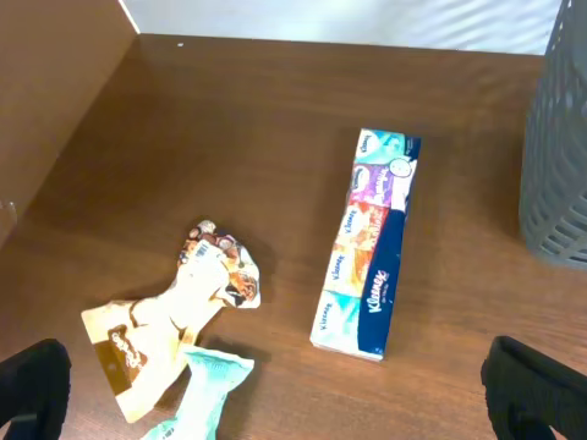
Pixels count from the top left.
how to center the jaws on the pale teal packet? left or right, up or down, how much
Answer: left: 9.1 cm, down: 27.5 cm
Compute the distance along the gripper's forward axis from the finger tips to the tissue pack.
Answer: approximately 30.3 cm
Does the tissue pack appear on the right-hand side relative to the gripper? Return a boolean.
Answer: true
